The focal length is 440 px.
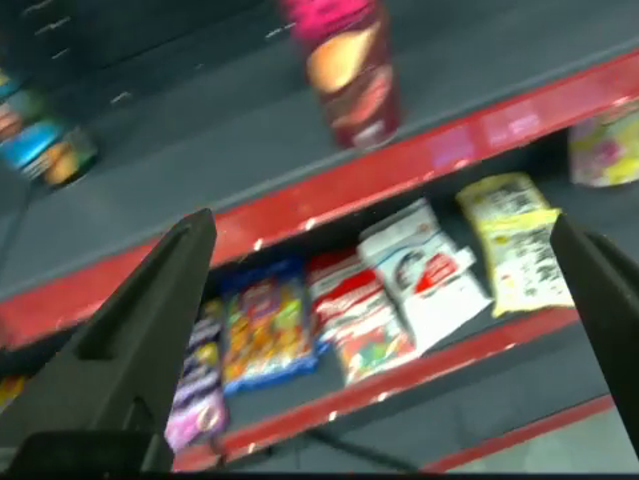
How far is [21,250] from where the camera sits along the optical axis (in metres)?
0.463

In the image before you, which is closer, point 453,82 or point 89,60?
point 453,82

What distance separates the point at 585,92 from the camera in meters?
0.361

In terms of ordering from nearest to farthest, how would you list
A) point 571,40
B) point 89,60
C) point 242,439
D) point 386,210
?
point 571,40 → point 89,60 → point 242,439 → point 386,210

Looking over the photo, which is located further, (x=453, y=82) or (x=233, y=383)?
(x=233, y=383)

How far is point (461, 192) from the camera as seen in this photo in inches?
32.87

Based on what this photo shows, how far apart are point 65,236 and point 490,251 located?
0.606 meters

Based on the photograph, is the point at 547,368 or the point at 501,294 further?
the point at 547,368

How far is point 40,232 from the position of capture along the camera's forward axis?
47.2cm

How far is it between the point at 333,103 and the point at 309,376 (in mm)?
488

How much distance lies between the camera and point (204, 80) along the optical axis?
1.945 feet

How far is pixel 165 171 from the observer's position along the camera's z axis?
1.538ft

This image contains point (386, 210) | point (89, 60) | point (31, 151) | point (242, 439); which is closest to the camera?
point (31, 151)

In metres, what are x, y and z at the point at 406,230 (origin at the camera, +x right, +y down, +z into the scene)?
(0.155, -0.017, 0.767)

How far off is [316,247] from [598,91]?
1.894 ft

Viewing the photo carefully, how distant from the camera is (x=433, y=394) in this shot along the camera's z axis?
39.53 inches

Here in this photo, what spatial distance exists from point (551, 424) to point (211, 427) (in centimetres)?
72.8

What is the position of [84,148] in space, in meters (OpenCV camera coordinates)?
(-0.261, -0.101, 0.508)

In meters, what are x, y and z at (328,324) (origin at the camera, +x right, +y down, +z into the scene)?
(0.015, 0.141, 0.725)

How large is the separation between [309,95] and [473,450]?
837mm

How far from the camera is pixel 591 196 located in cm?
75.2

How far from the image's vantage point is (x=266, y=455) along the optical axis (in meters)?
1.046

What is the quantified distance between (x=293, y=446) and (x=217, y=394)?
1.319 feet
